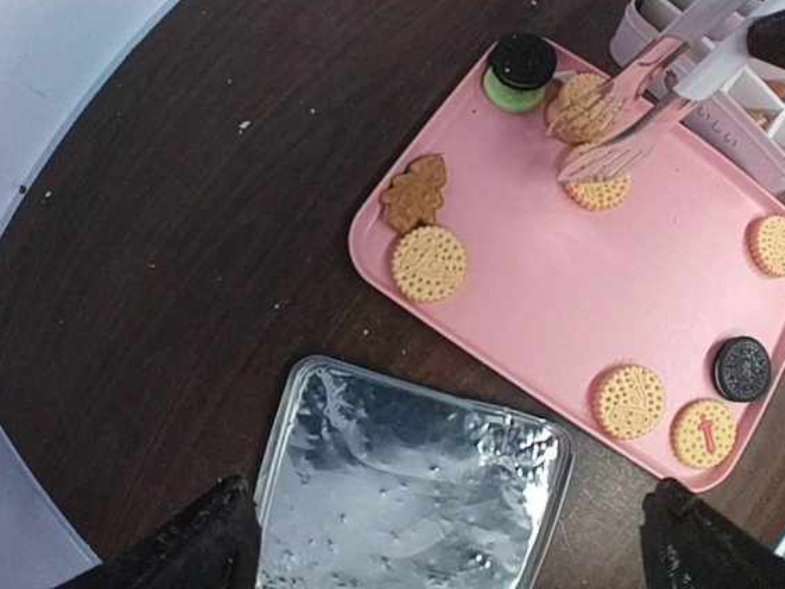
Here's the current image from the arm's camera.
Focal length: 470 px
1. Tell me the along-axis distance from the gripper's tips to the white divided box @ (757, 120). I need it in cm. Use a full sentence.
The along-axis distance from the fingertips to the white divided box @ (757, 120) works out to 23.6 centimetres.
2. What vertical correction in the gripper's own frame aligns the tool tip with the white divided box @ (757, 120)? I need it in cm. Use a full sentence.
In the tool frame, the vertical correction needed to align with the white divided box @ (757, 120) is 6.9 centimetres up.
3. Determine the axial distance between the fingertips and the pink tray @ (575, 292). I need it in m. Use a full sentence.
The pink tray @ (575, 292) lies ahead of the gripper tips, along the gripper axis, by 0.199 metres.
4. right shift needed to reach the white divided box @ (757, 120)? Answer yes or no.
yes
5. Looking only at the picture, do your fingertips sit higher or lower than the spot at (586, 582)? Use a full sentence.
In the picture, the fingertips appear higher than the spot at (586, 582).
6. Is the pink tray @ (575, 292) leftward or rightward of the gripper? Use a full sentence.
Measured against the claw, the pink tray @ (575, 292) lies right.
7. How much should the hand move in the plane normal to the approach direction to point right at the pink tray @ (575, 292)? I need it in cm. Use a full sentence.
In the gripper frame, pointing the fingers straight at the pink tray @ (575, 292) calls for a shift of 7.9 centimetres right and 4.9 centimetres down.
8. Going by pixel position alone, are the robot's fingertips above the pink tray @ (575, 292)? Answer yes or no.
No.
